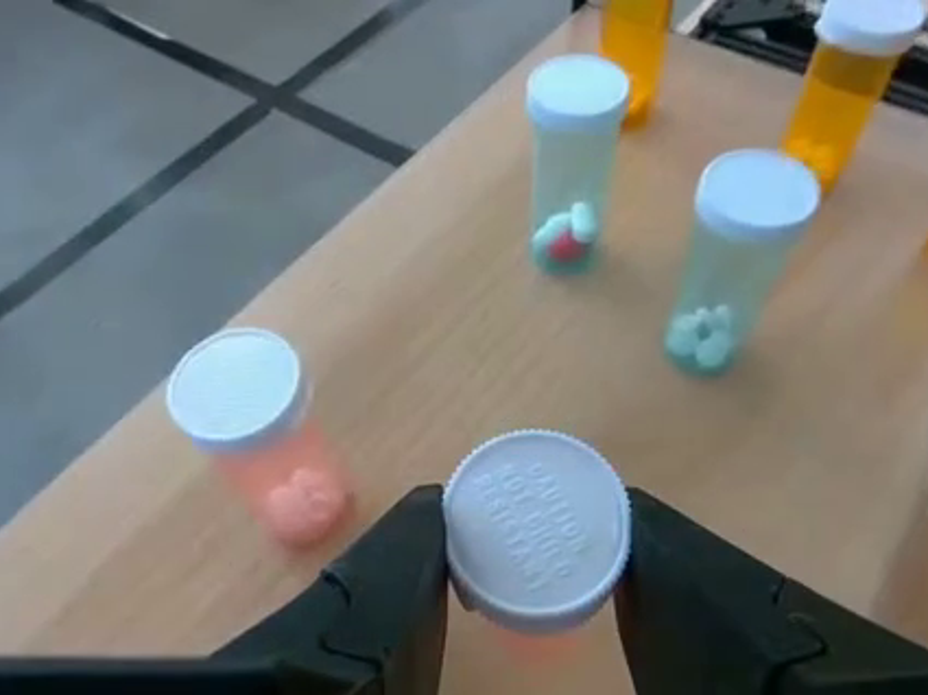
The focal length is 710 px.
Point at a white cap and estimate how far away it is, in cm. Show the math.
Pixel: (538, 510)
Edges: (537, 431), (537, 632)
Span in the image = 632 - 431 = 201 px
Actual span: about 2.7 cm
Distance from the camera = focal length * actual span / span in the image = 710 * 2.7 / 201 = 9.5 cm
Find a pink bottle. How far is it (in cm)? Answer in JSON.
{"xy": [241, 385], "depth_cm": 13.6}
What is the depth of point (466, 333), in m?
0.215
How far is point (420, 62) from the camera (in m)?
1.995
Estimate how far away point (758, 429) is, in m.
0.194
